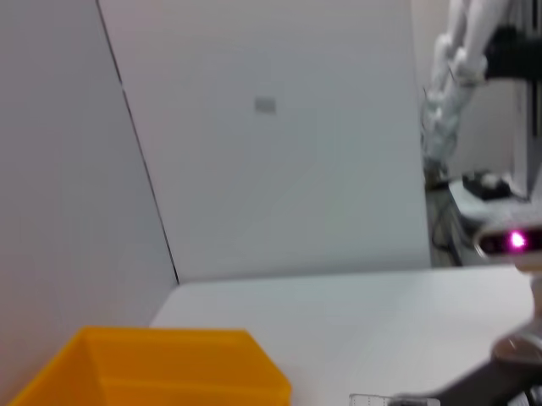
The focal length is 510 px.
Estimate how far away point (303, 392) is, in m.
0.57
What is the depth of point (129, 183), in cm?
73.0
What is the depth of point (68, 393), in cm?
50.0
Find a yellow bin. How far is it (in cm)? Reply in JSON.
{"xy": [107, 367], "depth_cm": 54.1}
